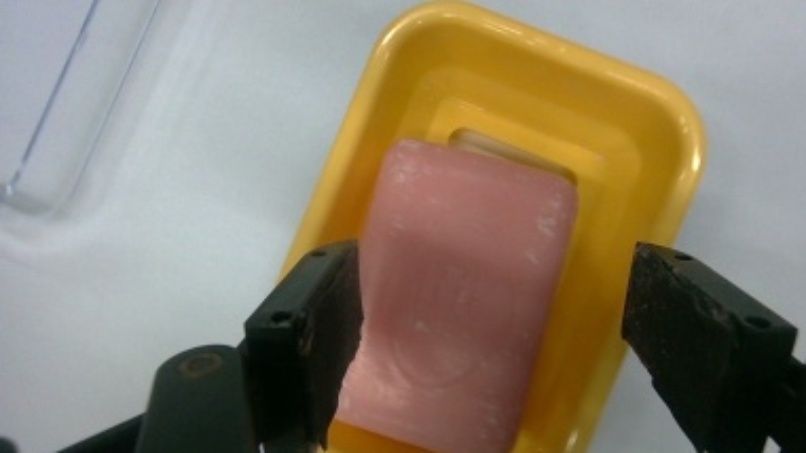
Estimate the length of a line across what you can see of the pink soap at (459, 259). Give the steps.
Real size ~ 9.2 cm
Endpoints: (409, 442), (492, 140)
Apparent size = sqrt((492 - 409)**2 + (442 - 140)**2) = 313 px
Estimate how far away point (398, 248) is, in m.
0.116
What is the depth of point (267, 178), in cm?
16.0
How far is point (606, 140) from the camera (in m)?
0.139
